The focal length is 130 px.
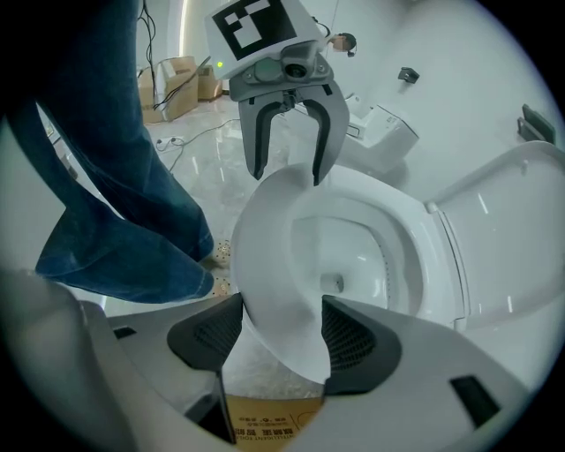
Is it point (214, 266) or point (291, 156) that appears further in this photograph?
point (291, 156)

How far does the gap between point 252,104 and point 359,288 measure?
48.8 centimetres

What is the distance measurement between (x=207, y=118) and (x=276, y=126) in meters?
0.719

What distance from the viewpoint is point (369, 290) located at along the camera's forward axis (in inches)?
13.23

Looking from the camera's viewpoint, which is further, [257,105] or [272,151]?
[272,151]

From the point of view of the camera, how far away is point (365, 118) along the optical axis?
0.644 metres

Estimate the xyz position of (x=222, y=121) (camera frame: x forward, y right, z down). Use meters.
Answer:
(1.041, -0.594, -1.030)

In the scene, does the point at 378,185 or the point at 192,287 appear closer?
the point at 378,185

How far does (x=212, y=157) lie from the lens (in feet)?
2.529

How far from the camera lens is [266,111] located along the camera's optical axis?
0.353 feet

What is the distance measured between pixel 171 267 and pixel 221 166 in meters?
0.709

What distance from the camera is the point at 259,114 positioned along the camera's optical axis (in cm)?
10.8

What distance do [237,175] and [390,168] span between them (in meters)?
0.922

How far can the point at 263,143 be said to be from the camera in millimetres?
133

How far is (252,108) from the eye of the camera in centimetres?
10.4

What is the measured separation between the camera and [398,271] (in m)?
0.285

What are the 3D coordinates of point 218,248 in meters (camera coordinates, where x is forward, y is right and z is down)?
(0.449, -0.231, 0.080)

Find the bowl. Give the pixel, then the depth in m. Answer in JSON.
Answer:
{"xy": [352, 256], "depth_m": 0.374}
